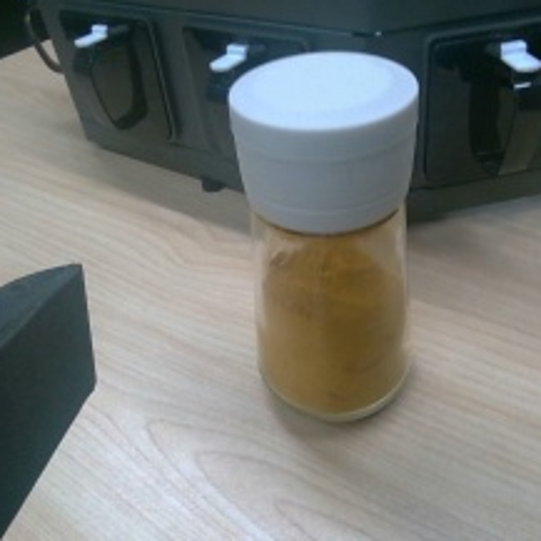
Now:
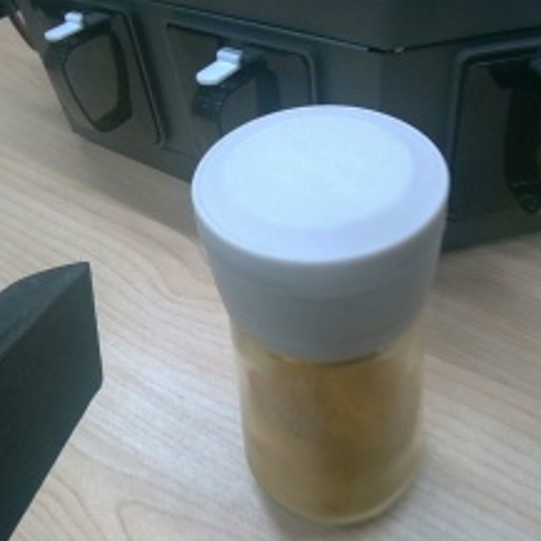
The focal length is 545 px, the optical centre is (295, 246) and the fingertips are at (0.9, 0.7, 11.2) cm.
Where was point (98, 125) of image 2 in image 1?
[117, 124]
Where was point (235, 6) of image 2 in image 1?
[242, 7]
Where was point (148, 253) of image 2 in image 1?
[161, 233]
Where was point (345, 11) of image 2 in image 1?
[334, 3]
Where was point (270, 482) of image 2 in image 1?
[281, 379]
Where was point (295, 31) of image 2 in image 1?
[292, 24]
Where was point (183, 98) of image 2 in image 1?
[194, 94]
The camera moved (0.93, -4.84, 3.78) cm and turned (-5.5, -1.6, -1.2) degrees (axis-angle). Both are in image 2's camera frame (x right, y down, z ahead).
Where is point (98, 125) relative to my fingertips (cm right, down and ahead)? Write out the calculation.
Match in image 1: (117, 124)
Lens distortion: small
Corrected for the turn = (117, 124) rotated by (5.5, 1.6, 1.2) degrees = (132, 65)
Parallax in y = 65 - 125 = -60 px
Pixels from centre = 65 - 246 = -181 px
Depth = (focal length * move down - pixels from centre * move ahead) / parallax = (545 * (-4.84) - (-181) * 3.78) / (-60) = (-2637.8 - (-684.18)) / (-60) = -1953.62 / (-60) = 32.6 cm
Right of the camera = (x - centre x) * depth / focal length = (98 - 295) * 32.6 / 545 = -11.8 cm
Down from the camera = (y - centre y) * depth / focal length = (125 - 246) * 32.6 / 545 = -7.2 cm
From the fingertips = (right, down, depth) - fingertips = (-11.8, -7.2, 32.6) - (0.9, 0.7, 11.2) = (-12.7, -7.9, 21.4) cm
Is that point where the fingertips would close? no
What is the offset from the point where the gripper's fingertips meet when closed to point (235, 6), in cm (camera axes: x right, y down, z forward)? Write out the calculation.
Match in image 1: (242, 7)
Lens distortion: small
Corrected for the turn = (242, 7) rotated by (5.5, 1.6, 1.2) degrees = (261, -59)
Parallax in y = -59 - 6 = -65 px
Pixels from centre = -59 - 246 = -305 px
Depth = (focal length * move down - pixels from centre * move ahead) / parallax = (545 * (-4.84) - (-305) * 3.78) / (-65) = (-2637.8 - (-1152.9)) / (-65) = -1484.9 / (-65) = 22.8 cm
Right of the camera = (x - centre x) * depth / focal length = (235 - 295) * 22.8 / 545 = -2.5 cm
Down from the camera = (y - centre y) * depth / focal length = (6 - 246) * 22.8 / 545 = -10.0 cm
From the fingertips = (right, down, depth) - fingertips = (-2.5, -10.0, 22.8) - (0.9, 0.7, 11.2) = (-3.4, -10.7, 11.6) cm
Is that point where the fingertips would close? no
